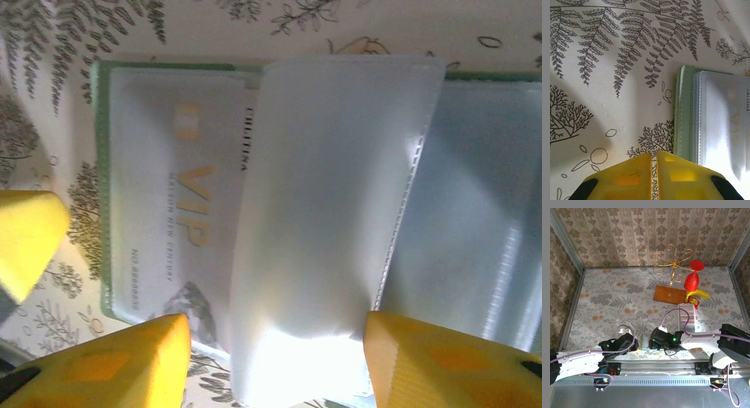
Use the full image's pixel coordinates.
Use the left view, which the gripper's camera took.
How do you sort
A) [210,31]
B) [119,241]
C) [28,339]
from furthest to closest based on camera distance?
[28,339] > [119,241] > [210,31]

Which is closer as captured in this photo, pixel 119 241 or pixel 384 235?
pixel 384 235

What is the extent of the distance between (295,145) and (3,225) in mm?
101

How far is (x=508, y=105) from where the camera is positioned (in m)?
0.078

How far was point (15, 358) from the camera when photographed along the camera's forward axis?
19.7 centimetres

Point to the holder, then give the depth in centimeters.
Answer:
[474,187], 8.4 centimeters

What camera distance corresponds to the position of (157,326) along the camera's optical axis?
0.082 meters

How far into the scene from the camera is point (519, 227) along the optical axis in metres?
0.081

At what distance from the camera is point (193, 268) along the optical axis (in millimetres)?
119

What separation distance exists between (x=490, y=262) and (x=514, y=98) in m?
0.041

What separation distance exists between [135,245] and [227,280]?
0.044m

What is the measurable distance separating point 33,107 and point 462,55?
0.568 ft

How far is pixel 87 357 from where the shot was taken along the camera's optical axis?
0.229 ft

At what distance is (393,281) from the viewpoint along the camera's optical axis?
0.315 feet

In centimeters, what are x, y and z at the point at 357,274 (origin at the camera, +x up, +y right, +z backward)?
(-1.9, 2.3, -8.9)

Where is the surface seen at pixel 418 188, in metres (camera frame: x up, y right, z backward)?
(0.004, 0.039, -0.089)

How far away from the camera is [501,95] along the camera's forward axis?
0.257ft

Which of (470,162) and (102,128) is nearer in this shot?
(470,162)
